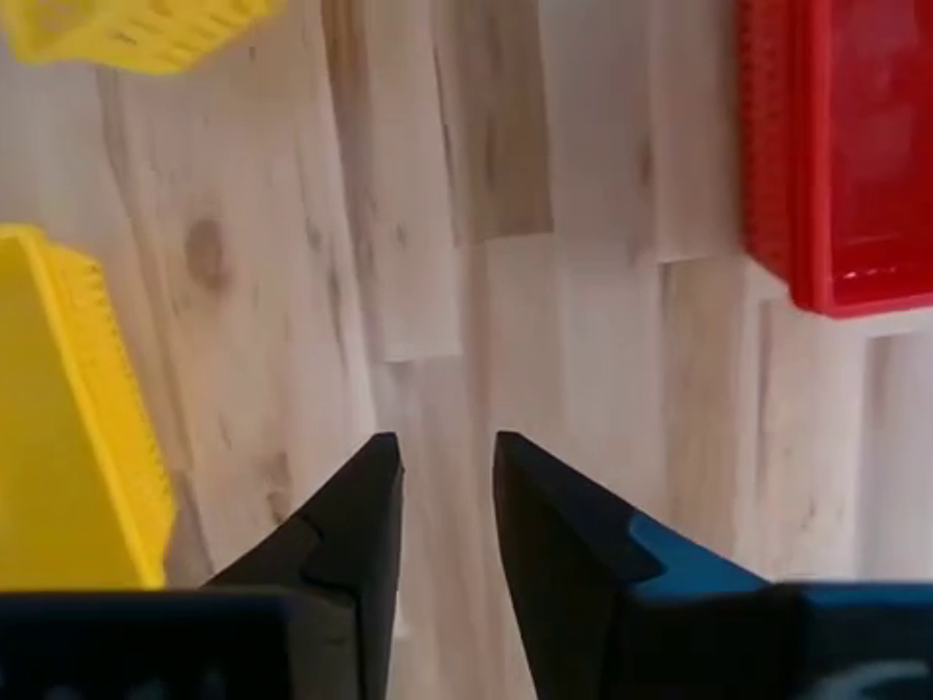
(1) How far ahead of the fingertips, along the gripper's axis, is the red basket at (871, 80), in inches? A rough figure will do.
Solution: about 7 in
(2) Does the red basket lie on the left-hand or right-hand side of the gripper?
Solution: right
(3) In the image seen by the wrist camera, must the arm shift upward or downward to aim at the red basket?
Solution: up
